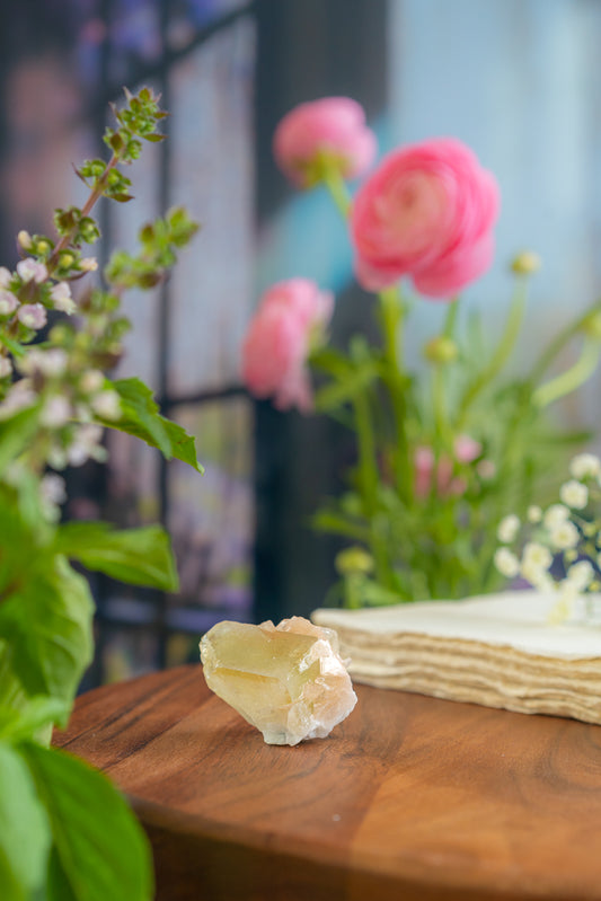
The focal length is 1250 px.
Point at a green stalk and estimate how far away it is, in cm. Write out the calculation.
Location: (396, 380)
Edge pixels: (389, 288), (405, 497)
Apparent span = √((405 − 389)² + (497 − 288)²) = 210 px
Actual span ≈ 9.1 cm
Depth = focal length × actual span / apparent span = 1250 × 9.1 / 210 = 54.2 cm
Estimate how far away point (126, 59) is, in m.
0.64
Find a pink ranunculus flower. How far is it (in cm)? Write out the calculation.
Location: (425, 219)
Edge pixels: (377, 290), (471, 151)
Apparent span = √((471 − 377)² + (290 − 151)²) = 168 px
Actual span ≈ 6.6 cm
Depth = focal length × actual span / apparent span = 1250 × 6.6 / 168 = 49.1 cm
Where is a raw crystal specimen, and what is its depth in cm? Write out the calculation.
Location: (280, 677)
Edge pixels: (202, 639), (350, 710)
Apparent span = √((350 − 202)² + (710 − 639)²) = 164 px
Actual span ≈ 4.1 cm
Depth = focal length × actual span / apparent span = 1250 × 4.1 / 164 = 31.2 cm
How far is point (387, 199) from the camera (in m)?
0.49
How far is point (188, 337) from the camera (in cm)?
65.1
